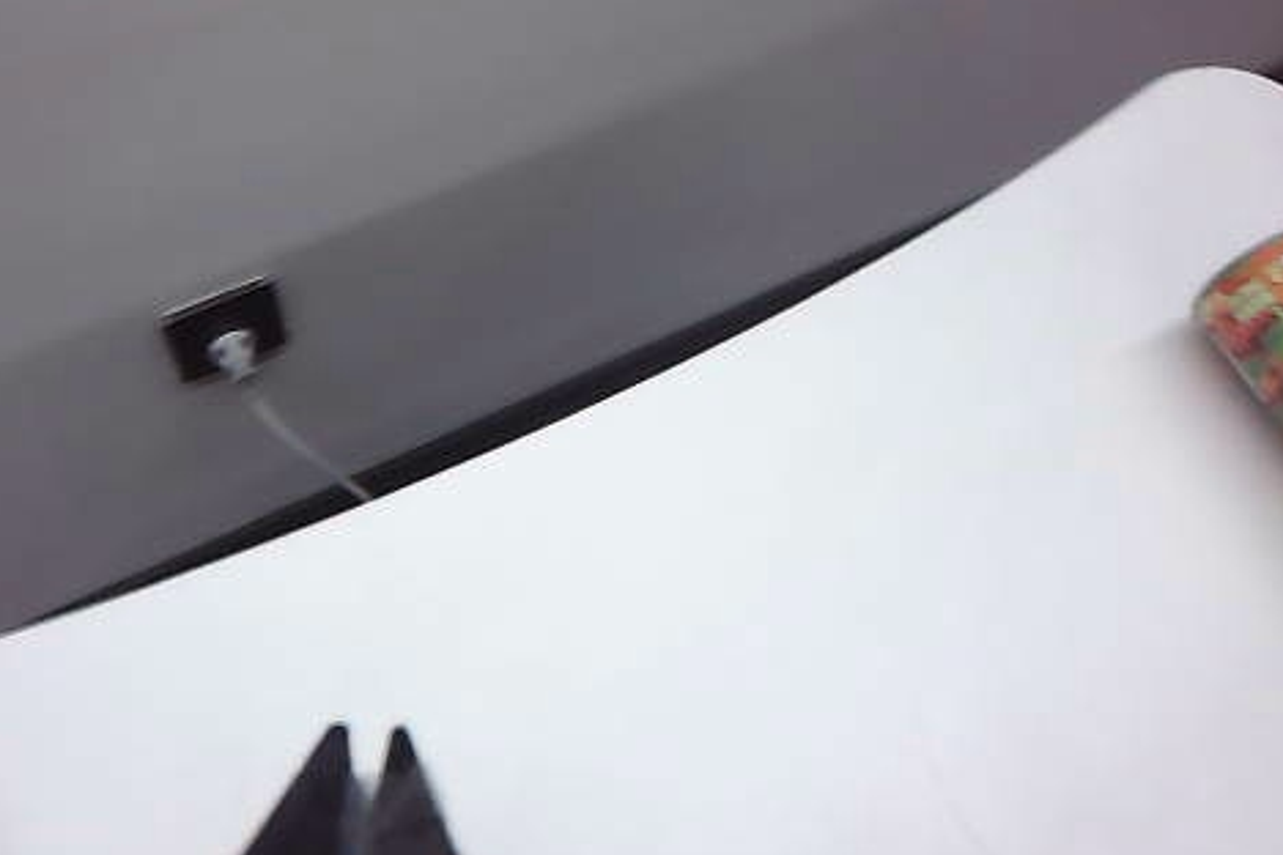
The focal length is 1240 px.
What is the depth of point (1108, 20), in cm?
118.1
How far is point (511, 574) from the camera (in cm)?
49.6
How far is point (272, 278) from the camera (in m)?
0.924
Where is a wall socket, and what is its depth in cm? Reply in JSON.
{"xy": [250, 302], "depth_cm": 92.8}
